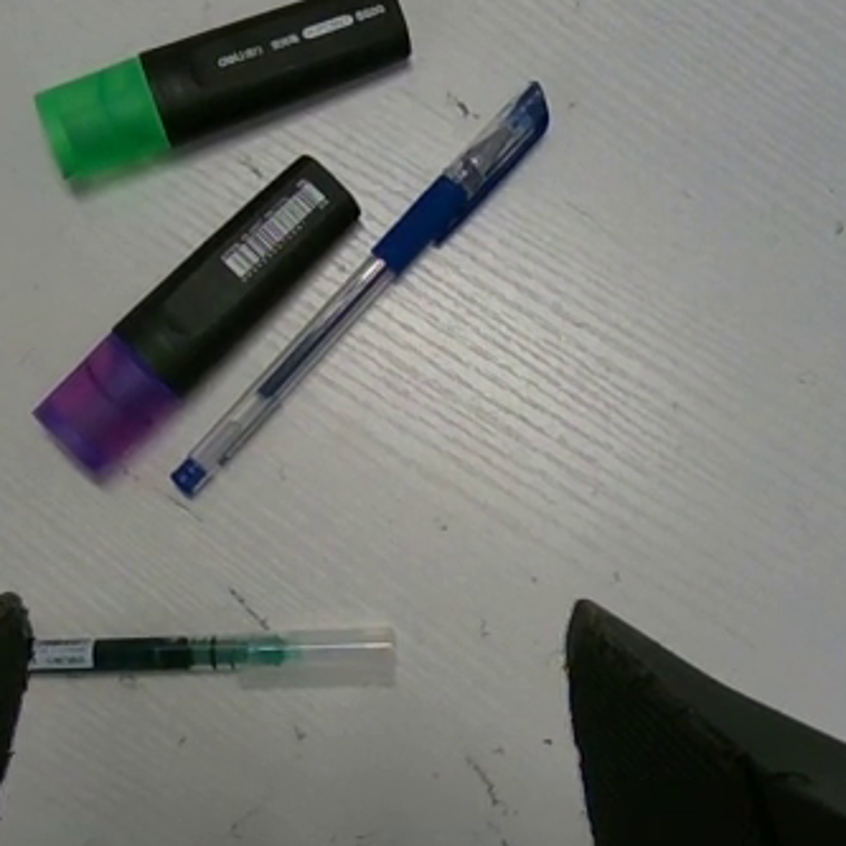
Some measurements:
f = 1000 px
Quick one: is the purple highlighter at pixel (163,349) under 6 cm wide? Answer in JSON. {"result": true}
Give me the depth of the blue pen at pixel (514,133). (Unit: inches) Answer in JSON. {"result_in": 10.8}
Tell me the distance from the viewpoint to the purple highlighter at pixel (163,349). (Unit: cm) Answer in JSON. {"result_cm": 26.8}
